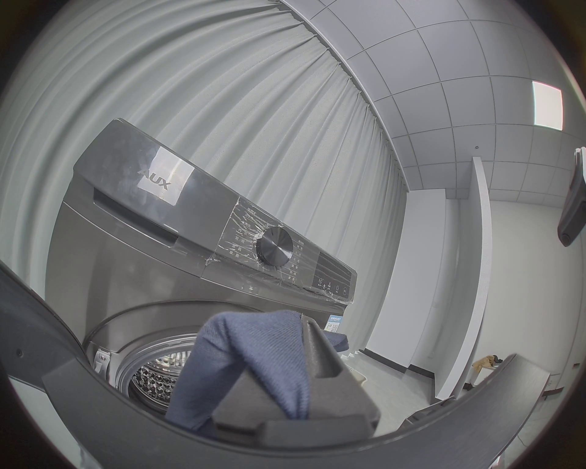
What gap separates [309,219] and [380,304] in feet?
6.127

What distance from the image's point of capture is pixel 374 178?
1.564 m

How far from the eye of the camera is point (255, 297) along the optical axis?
0.233 metres

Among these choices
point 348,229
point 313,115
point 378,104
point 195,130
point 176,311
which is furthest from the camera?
point 378,104

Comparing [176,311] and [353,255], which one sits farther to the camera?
[353,255]

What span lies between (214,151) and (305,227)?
25.75 inches

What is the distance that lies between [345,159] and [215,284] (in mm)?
1364

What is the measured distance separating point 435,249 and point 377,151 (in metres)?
1.684

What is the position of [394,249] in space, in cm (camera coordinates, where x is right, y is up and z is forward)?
(153.0, -23.9, 211.0)

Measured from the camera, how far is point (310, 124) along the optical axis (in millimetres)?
987

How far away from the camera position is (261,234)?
230 mm

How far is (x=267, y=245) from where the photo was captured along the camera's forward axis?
226 millimetres

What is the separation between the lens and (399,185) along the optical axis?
2.262 m

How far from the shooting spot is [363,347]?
1824 mm

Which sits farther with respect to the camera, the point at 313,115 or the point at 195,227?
the point at 313,115

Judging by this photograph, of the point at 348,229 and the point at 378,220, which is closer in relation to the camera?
the point at 348,229

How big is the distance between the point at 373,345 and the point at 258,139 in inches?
108.01

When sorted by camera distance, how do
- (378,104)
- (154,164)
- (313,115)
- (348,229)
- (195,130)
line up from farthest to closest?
1. (378,104)
2. (348,229)
3. (313,115)
4. (195,130)
5. (154,164)

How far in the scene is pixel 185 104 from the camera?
0.509 meters

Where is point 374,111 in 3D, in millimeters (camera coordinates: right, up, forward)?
(1066, 1581, 1593)

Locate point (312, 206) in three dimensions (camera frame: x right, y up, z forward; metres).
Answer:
(0.135, 0.177, 1.022)

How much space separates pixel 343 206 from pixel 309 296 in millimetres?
1044

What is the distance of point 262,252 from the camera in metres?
0.218
